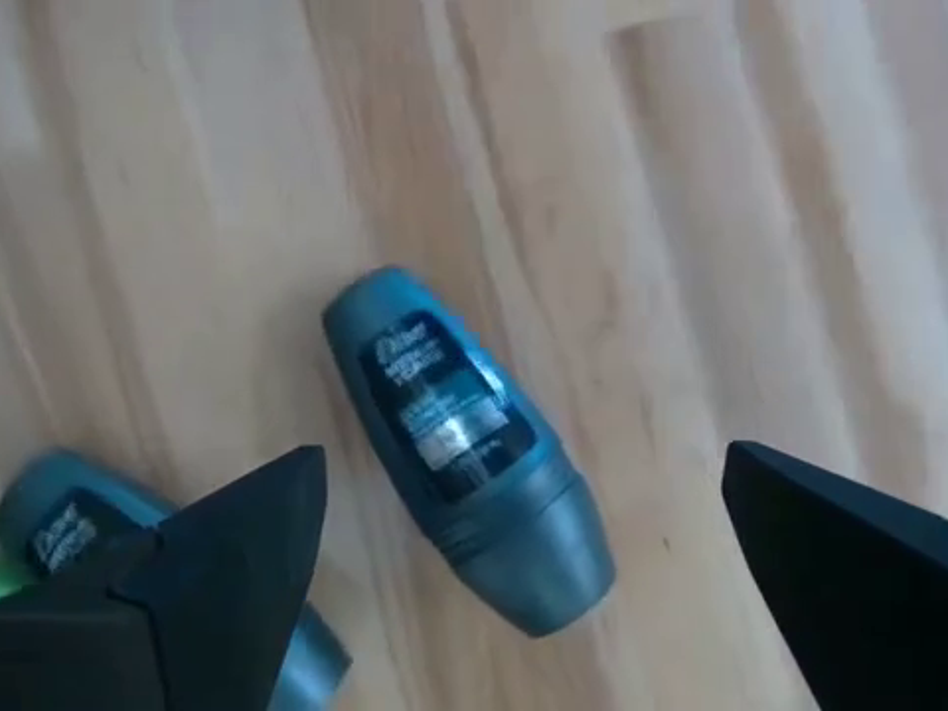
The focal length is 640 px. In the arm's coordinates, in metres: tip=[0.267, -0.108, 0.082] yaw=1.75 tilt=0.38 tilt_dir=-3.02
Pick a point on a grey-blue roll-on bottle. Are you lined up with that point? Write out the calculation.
Grey-blue roll-on bottle: pixel (465, 453)
Going straight down, the gripper lands at: (514, 434)
Error right in the picture ≈ -0.013 m
Error up in the picture ≈ -0.005 m
Picture right, in the arm's axes = (cos(yaw), sin(yaw)) = (cos(1.75), sin(1.75)) = (-0.178, 0.984)
Picture up, in the arm's axes = (-sin(yaw), cos(yaw)) = (-0.984, -0.178)
Move = error right × picture right + error up × picture up = -0.013 × (-0.178, 0.984) + (-0.005) × (-0.984, -0.178) = (0.007, -0.012) m
New position = tip + move = (0.267, -0.108) + (0.007, -0.012) = (0.274, -0.120) m
Length of the move = √(0.007² + (-0.012)²) = 0.014 m
Lined up (within 0.02 m)? 0.014 < 0.02, so yes
